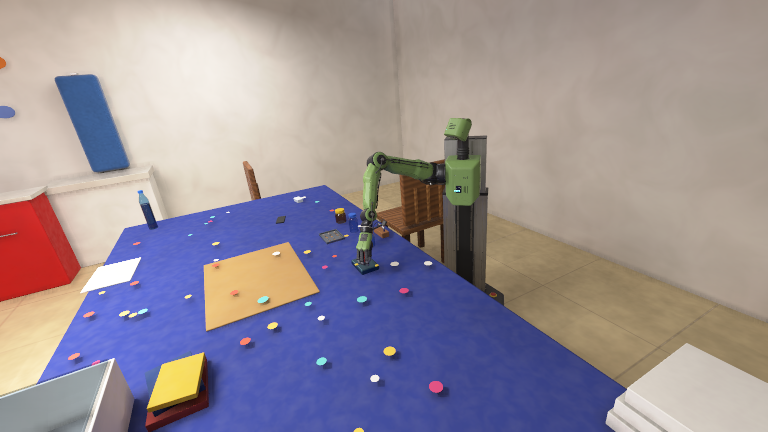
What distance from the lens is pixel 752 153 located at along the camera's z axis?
6.553 ft

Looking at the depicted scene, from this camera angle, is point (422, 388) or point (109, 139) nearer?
point (422, 388)

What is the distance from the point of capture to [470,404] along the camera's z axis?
96.4cm

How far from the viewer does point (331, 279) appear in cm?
165.3

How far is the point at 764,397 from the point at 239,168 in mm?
4836

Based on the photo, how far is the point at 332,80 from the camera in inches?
188.28

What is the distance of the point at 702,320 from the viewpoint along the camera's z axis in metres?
2.19

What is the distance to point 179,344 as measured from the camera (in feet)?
4.29

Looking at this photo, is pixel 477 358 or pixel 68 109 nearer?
pixel 477 358

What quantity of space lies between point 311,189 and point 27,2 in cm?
329.5

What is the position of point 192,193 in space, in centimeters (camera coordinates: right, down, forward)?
(-248.7, -29.2, 437.9)

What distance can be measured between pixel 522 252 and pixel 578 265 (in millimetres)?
472

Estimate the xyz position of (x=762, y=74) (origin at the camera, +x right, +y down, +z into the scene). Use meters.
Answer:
(2.118, -0.792, 1.886)

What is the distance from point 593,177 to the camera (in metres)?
2.88

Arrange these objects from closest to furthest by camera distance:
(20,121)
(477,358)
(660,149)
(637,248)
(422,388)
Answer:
(422,388) → (477,358) → (660,149) → (637,248) → (20,121)

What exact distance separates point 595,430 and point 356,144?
15.655ft

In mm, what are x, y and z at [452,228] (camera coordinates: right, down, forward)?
(429, 78, 2112)

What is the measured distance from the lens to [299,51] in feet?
14.68

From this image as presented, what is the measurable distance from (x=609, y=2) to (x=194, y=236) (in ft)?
11.18

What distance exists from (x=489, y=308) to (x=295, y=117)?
4.12 metres

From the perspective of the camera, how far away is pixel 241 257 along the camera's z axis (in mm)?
1939

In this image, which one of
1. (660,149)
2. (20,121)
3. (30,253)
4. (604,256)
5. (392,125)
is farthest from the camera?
(392,125)
